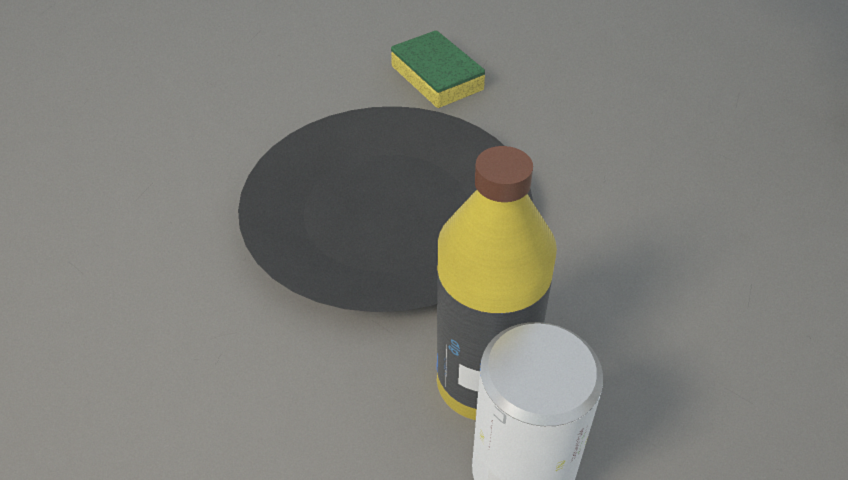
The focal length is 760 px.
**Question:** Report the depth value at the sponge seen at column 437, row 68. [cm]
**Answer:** 76.8 cm.

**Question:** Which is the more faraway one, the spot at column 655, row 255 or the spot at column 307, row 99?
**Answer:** The spot at column 307, row 99.

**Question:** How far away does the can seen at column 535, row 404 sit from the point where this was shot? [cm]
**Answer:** 39.5 cm.

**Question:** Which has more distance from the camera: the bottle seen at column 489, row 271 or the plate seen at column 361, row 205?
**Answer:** The plate.

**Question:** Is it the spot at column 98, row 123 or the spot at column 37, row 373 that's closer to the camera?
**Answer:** The spot at column 37, row 373.

